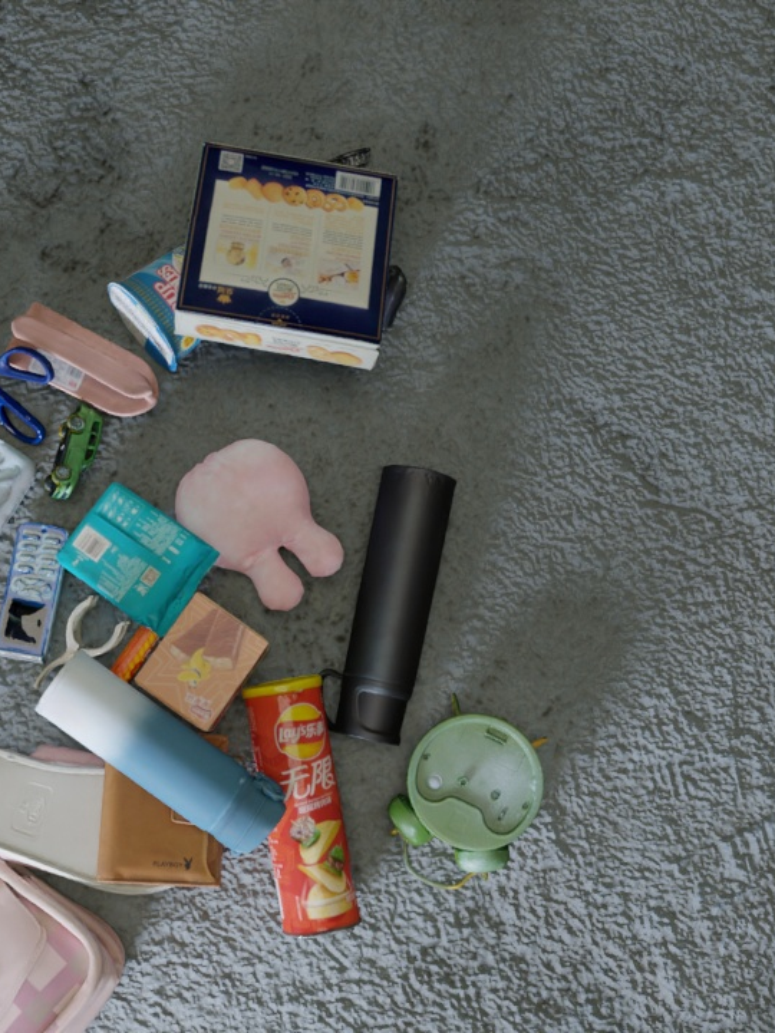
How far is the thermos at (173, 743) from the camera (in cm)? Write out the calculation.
Opposite edges: (51, 678), (272, 829)
Real size across the line of sight ~ 22.2 cm
Size in pixels = sqrt((272 - 51)**2 + (829 - 678)**2) = 268 px
Focal length ~ 1320 px
Depth = focal length * real size / size in pixels = 1320 * 22.2 / 268 = 109.3 cm
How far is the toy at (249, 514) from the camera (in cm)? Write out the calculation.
Opposite edges: (189, 469), (301, 600)
Real size across the line of sight ~ 15.6 cm
Size in pixels = sqrt((301 - 189)**2 + (600 - 469)**2) = 172 px
Depth = focal length * real size / size in pixels = 1320 * 15.6 / 172 = 119.7 cm
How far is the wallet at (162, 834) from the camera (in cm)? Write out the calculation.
Opposite edges: (97, 850), (222, 850)
Real size across the line of sight ~ 10.7 cm
Size in pixels = 222 - 97 = 125 px
Depth = focal length * real size / size in pixels = 1320 * 10.7 / 125 = 113.0 cm
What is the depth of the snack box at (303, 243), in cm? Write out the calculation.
Opposite edges: (187, 236), (405, 276)
Real size across the line of sight ~ 19.6 cm
Size in pixels = sqrt((405 - 187)**2 + (276 - 236)**2) = 222 px
Depth = focal length * real size / size in pixels = 1320 * 19.6 / 222 = 116.5 cm
